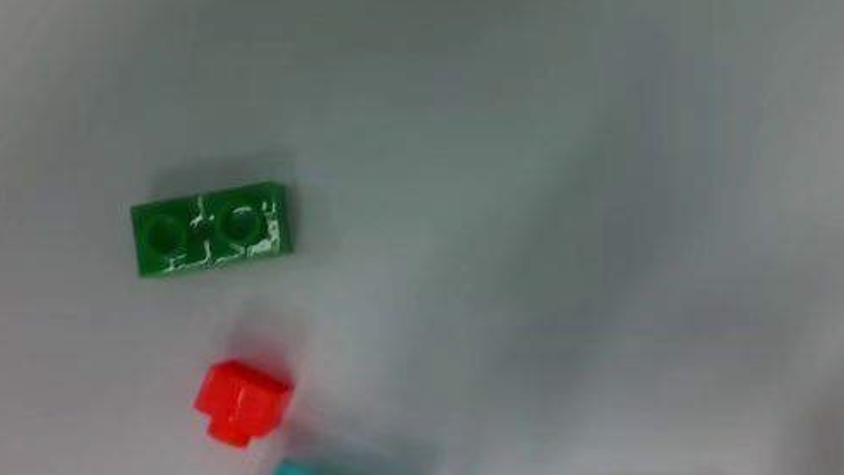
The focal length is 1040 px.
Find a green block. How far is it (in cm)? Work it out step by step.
Position in the image: (210, 232)
Edges: (135, 241), (291, 215)
Size in pixels = √((291 - 135)² + (241 - 215)²) = 158 px
Physical size ≈ 3.3 cm
Distance from the camera = focal length · physical size / size in pixels = 1040 · 3.3 / 158 = 21.7 cm
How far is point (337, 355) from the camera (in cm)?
22.1
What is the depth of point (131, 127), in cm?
23.0
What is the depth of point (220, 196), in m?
0.22
